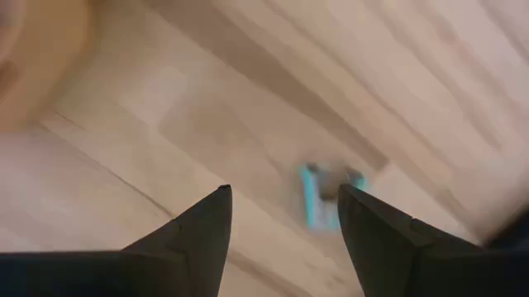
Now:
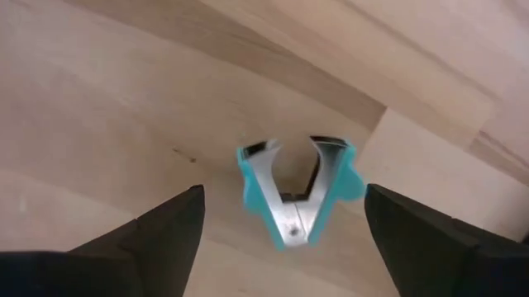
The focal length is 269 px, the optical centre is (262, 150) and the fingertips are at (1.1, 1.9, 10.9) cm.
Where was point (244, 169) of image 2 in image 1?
[305, 176]
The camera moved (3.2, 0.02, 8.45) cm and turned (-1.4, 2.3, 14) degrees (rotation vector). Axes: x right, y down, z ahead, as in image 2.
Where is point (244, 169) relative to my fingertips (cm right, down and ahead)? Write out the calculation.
In image 1: (305, 176)
Lens distortion: small
Without the rotation = (305, 176) rotated by (1.4, -2.3, -14) degrees = (298, 160)
Disparity in x = 298 - 244 = 54 px
Pixels from centre = 298 - 262 = 36 px
Depth = (focal length · move right - pixels from centre · move ahead) / disparity = (269 · 3.2 - 36 · 8.45) / 54 = (860.8 - 304.2) / 54 = 556.6 / 54 = 10.3 cm
Right of the camera = (x - centre x) · depth / focal length = (244 - 262) · 10.3 / 269 = -0.7 cm
Down from the camera = (y - centre y) · depth / focal length = (169 - 150) · 10.3 / 269 = 0.7 cm
From the fingertips = (right, down, depth) - fingertips = (-0.7, 0.7, 10.3) - (1.1, 1.9, 10.9) = (-1.8, -1.2, -0.6) cm
If I closed now, would that point be between the fingertips? maybe
